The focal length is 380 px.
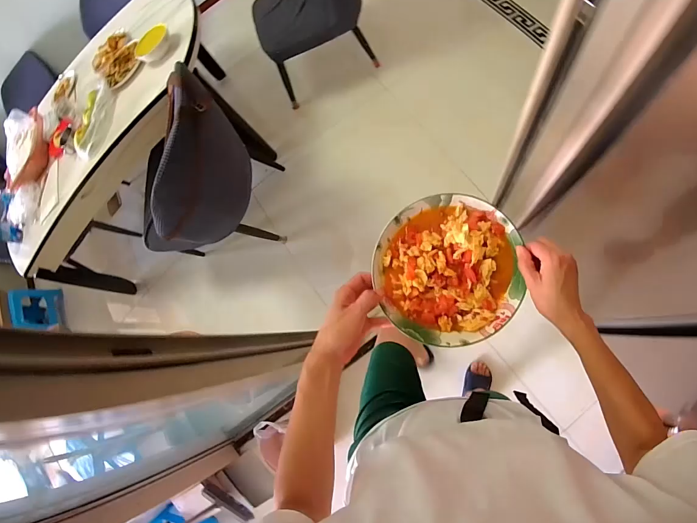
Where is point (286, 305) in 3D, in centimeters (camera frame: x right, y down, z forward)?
(-31.3, 21.6, 184.8)

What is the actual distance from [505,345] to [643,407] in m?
1.171

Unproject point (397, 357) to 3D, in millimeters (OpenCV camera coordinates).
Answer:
(104, 217, 819)

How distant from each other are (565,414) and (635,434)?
3.888ft

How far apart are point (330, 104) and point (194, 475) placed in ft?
6.216

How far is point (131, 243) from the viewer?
1.848 m

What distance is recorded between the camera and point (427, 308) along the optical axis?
1.579 feet

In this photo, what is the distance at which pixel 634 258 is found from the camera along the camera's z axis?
129.3cm

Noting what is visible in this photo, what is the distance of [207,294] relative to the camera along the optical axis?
6.054 ft

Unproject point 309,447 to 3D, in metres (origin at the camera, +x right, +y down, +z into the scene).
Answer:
(-0.059, 0.227, 0.422)

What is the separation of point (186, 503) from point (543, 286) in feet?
5.562

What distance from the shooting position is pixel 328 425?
44.5cm

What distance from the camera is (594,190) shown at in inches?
56.21

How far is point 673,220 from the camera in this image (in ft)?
3.221

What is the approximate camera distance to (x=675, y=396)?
45.47 inches

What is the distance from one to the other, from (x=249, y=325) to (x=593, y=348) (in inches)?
69.11

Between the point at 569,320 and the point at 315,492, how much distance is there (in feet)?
1.257

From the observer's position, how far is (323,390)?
449mm
